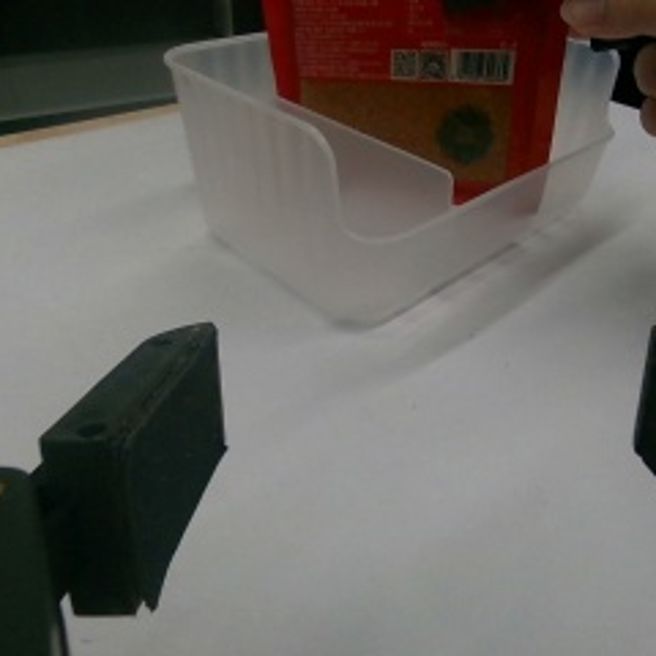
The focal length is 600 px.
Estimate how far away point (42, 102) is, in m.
1.529
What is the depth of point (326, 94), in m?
0.311
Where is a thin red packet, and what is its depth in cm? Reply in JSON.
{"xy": [430, 72], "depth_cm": 29.3}
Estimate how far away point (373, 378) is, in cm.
25.0
